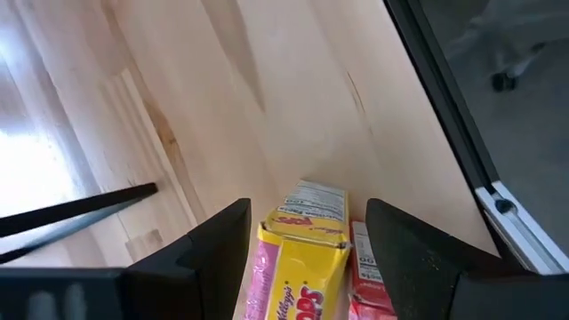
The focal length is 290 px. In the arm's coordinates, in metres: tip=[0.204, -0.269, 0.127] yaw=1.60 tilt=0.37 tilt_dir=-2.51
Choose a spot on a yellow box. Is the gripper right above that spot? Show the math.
Yellow box: at (307, 258)
Spot straight below the gripper: (334, 176)
Error right in the image ≈ -0.006 m
Error up in the image ≈ -0.029 m
Image right, in the arm's axes = (cos(yaw), sin(yaw)) = (cos(1.60), sin(1.60)) = (-0.029, 1.000)
Image up, in the arm's axes = (-sin(yaw), cos(yaw)) = (-1.000, -0.029)
Move = error right × image right + error up × image up = -0.006 × (-0.029, 1.000) + (-0.029) × (-1.000, -0.029) = (0.029, -0.005) m
Goal = tip + move = (0.204, -0.269) + (0.029, -0.005) = (0.233, -0.274) m
Distance to move = √(0.029² + (-0.005)²) = 0.029 m
Lined up (within 0.02 m)? 0.029 ≥ 0.02, so no
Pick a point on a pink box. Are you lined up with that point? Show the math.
Pink box: at (252, 286)
Spot straight below the gripper: (334, 176)
Error right in the image ≈ -0.036 m
Error up in the image ≈ -0.049 m
Image right, in the arm's axes = (cos(yaw), sin(yaw)) = (cos(1.60), sin(1.60)) = (-0.029, 1.000)
Image up, in the arm's axes = (-sin(yaw), cos(yaw)) = (-1.000, -0.029)
Move = error right × image right + error up × image up = -0.036 × (-0.029, 1.000) + (-0.049) × (-1.000, -0.029) = (0.050, -0.035) m
Goal = tip + move = (0.204, -0.269) + (0.050, -0.035) = (0.254, -0.304) m
Distance to move = √(0.050² + (-0.035)²) = 0.061 m
Lined up (within 0.02 m)? 0.061 ≥ 0.02, so no
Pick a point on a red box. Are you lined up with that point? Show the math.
Red box: at (363, 276)
Spot straight below the gripper: (334, 176)
Error right in the image ≈ 0.021 m
Error up in the image ≈ -0.045 m
Image right, in the arm's axes = (cos(yaw), sin(yaw)) = (cos(1.60), sin(1.60)) = (-0.029, 1.000)
Image up, in the arm's axes = (-sin(yaw), cos(yaw)) = (-1.000, -0.029)
Move = error right × image right + error up × image up = 0.021 × (-0.029, 1.000) + (-0.045) × (-1.000, -0.029) = (0.044, 0.022) m
Goal = tip + move = (0.204, -0.269) + (0.044, 0.022) = (0.248, -0.247) m
Distance to move = √(0.044² + 0.022²) = 0.049 m
Lined up (within 0.02 m)? 0.049 ≥ 0.02, so no
